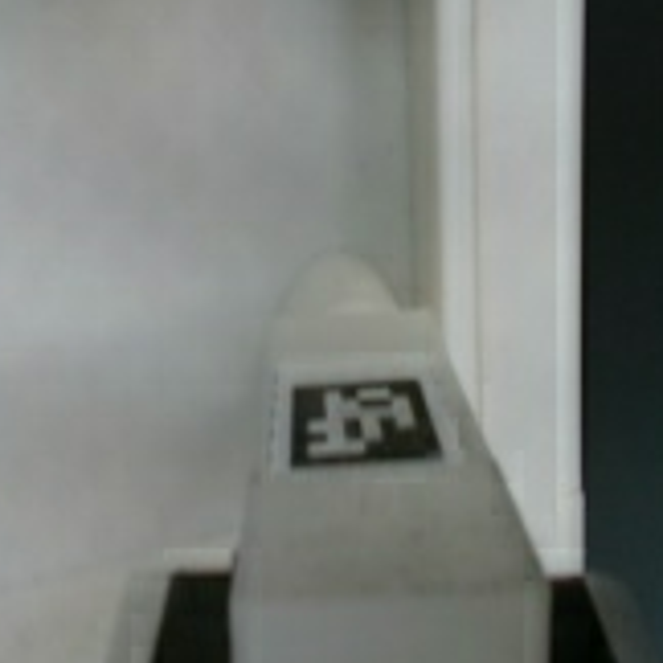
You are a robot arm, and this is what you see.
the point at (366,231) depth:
151 mm
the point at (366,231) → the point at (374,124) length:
14 mm
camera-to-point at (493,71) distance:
122 mm
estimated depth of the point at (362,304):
145 mm
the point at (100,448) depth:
153 mm
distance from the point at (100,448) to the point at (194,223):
38 mm
